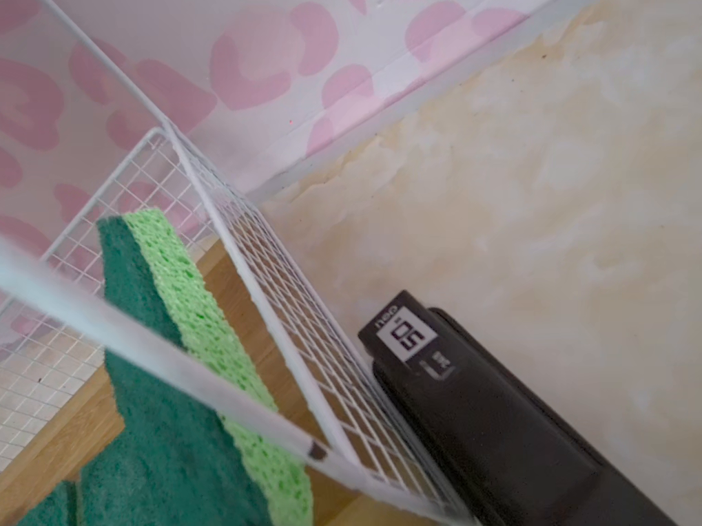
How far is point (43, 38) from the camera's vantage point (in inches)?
9.12

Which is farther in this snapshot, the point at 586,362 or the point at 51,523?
the point at 51,523

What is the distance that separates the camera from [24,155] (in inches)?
10.90

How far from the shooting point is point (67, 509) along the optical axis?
0.199 m

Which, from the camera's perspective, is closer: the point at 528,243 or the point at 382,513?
the point at 382,513

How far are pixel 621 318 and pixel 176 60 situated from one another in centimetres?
24.0

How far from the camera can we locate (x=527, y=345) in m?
0.179

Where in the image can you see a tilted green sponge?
[138, 277]

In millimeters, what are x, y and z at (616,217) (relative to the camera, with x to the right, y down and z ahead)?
(92, -14, 188)

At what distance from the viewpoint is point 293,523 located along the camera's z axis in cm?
9.1

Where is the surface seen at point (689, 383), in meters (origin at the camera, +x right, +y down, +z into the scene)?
(0.096, 0.034, 0.154)

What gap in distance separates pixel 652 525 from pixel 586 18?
0.211 metres

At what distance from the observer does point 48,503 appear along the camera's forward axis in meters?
0.204

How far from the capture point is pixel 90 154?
0.287m

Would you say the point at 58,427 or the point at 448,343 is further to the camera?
the point at 58,427

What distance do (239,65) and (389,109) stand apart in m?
0.090

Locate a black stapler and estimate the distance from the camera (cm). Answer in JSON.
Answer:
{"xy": [539, 454], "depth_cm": 11.4}

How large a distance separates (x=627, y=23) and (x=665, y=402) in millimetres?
153

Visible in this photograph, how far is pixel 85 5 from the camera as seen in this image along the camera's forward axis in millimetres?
226
